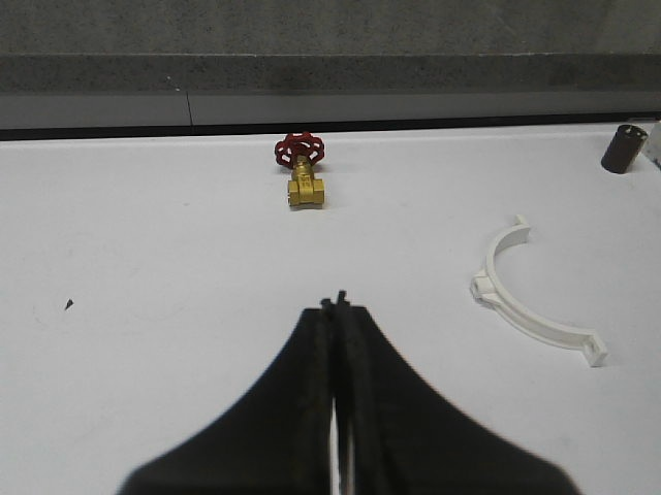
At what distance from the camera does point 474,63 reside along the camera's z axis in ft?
1.83

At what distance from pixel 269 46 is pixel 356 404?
1.610ft

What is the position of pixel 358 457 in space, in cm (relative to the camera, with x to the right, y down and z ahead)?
(0.4, 3.3, 7.2)

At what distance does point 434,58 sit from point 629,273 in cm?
28.7

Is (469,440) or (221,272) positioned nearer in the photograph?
(469,440)

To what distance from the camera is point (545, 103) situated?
24.66 inches

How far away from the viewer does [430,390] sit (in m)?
0.08

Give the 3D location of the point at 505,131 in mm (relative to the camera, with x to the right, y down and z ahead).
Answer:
(213, -114, 623)

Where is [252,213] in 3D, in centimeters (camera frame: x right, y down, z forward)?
(-7.6, -1.0, 48.8)

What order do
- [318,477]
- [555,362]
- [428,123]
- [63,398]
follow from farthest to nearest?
[428,123]
[555,362]
[63,398]
[318,477]

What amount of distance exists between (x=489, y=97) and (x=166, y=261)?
0.41 metres

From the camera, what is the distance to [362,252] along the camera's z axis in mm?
459

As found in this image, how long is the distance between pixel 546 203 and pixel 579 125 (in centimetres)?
18.3

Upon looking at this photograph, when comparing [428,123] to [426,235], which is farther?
[428,123]

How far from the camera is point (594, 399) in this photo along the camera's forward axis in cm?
36.2

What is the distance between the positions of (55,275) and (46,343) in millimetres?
68

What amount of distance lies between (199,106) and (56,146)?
15.6cm

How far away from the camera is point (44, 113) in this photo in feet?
1.77

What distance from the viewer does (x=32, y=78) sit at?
0.50 meters

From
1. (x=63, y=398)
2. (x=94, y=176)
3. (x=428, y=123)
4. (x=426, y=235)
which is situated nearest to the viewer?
(x=63, y=398)

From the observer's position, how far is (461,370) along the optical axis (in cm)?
37.4

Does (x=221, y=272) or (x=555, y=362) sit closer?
(x=555, y=362)

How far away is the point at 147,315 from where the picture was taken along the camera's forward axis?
0.40 metres
